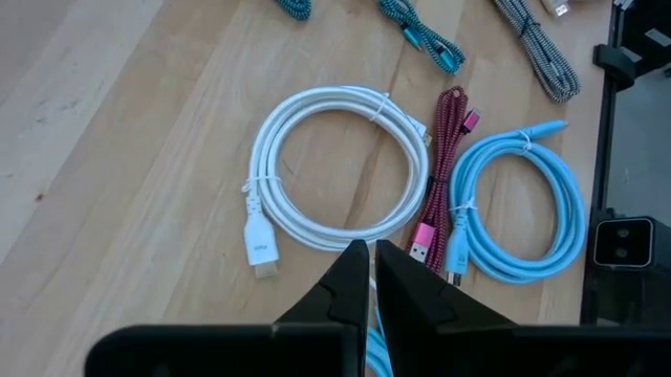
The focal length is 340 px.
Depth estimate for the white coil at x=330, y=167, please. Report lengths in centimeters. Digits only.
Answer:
26.3
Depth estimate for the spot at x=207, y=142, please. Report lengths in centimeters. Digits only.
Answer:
24.1
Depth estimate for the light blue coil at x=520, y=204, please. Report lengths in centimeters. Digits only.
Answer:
30.6
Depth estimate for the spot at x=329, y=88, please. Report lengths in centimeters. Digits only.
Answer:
26.0
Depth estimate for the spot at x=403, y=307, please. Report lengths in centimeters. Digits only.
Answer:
7.5
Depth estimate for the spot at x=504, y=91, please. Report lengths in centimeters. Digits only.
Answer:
33.0
